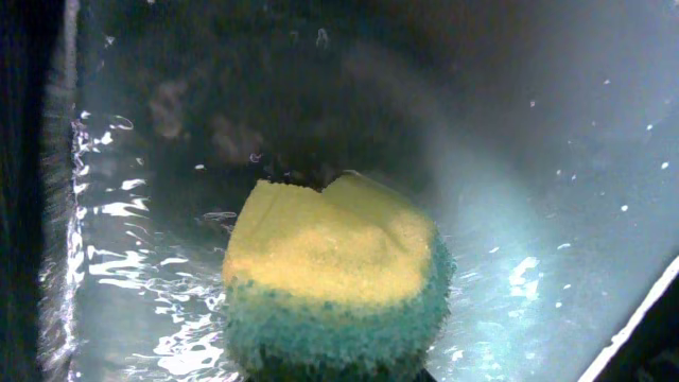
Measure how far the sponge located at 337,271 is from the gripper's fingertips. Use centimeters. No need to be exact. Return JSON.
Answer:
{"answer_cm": 4}
